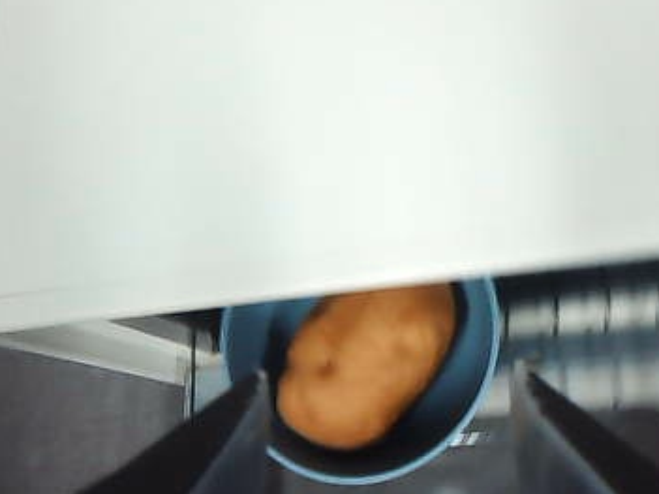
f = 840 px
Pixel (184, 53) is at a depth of 33.3 centimeters.
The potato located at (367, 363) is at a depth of 34.4 centimeters.
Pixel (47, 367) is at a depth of 55.3 centimeters.
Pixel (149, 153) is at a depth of 32.7 centimeters.
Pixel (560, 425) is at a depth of 10.8 centimeters.
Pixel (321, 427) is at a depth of 35.0 centimeters.
